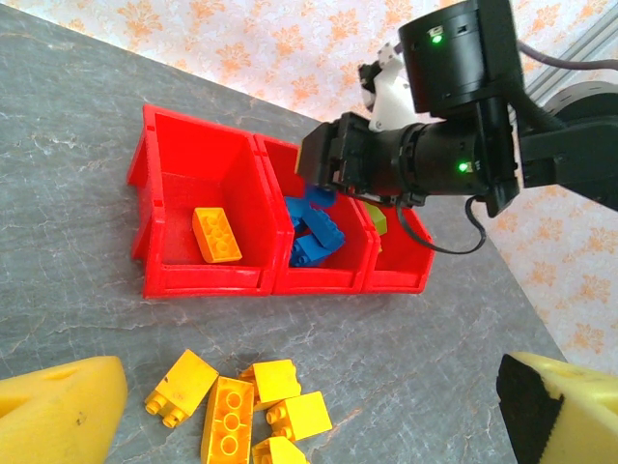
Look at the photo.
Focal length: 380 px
Looking from the camera, should the label 'the blue brick at (323, 227) is on the right of the orange plastic lego brick at (213, 232)' be rejected?
(A) no
(B) yes
Answer: A
Facing the same way as the lens, would the orange plastic lego brick at (213, 232) be off to your right or left?
(A) right
(B) left
Answer: B
